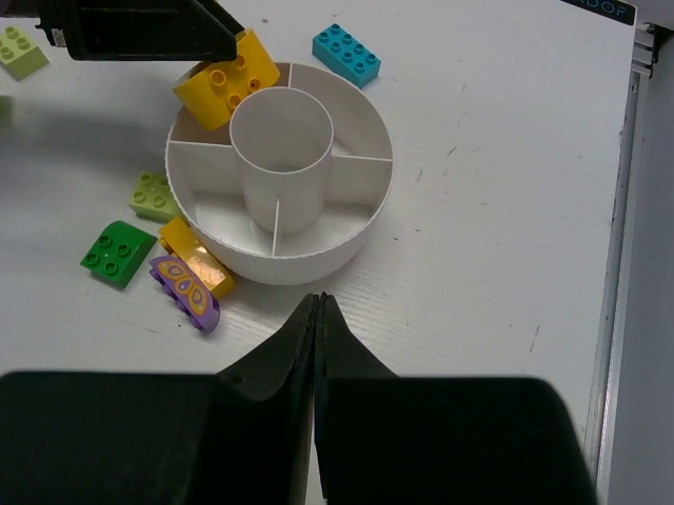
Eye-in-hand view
the purple lego near (181, 284) major axis length (centimeters) ... 6.5
the purple lego near (181, 284) width, estimated (centimeters) ... 2.3
the purple lego near (181, 284) depth estimate (centimeters) ... 29.7
width of the dark green lego near (122, 246) (centimeters) ... 3.6
